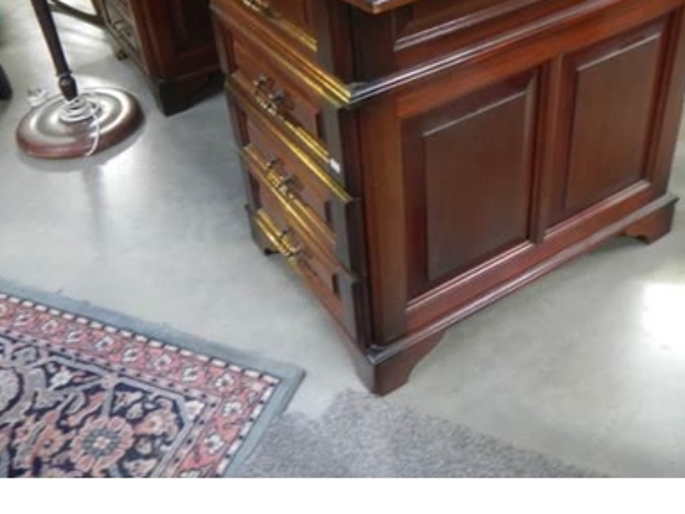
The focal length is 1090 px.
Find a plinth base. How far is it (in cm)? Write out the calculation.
Position in the image: (78, 124)
Edge pixels: (17, 141), (141, 110)
Apparent span = sqrt((141 - 17)^2 + (141 - 110)^2) = 128 px
Physical span: about 31.8 cm
Distance = focal length * physical span / apparent span = 1090 * 31.8 / 128 = 270.8 cm
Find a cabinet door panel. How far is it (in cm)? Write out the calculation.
Position in the image: (470, 178)
Edge pixels: (412, 297), (504, 79)
Apparent span = sqrt((504 - 412)^2 + (297 - 79)^2) = 237 px
Physical span: about 38.5 cm
Distance = focal length * physical span / apparent span = 1090 * 38.5 / 237 = 177.1 cm
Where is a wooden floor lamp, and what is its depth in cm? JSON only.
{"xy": [67, 108], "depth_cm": 272.3}
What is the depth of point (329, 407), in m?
1.92
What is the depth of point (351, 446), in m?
1.85
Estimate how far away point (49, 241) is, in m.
2.36
